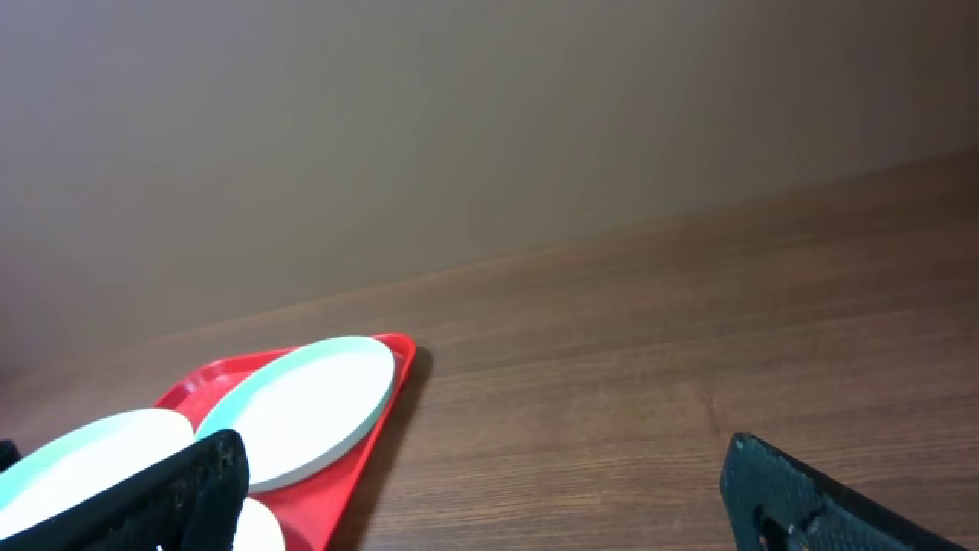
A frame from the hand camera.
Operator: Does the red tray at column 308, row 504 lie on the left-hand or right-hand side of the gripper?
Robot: Left
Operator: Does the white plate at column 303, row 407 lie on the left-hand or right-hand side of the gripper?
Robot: Left
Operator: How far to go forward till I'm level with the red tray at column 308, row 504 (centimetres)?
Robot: Approximately 17.6 cm
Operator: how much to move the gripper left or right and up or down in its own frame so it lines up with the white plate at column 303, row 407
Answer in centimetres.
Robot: 16.8 cm left / 22.9 cm down
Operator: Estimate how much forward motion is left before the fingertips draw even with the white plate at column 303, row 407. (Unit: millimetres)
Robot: Approximately 289 mm
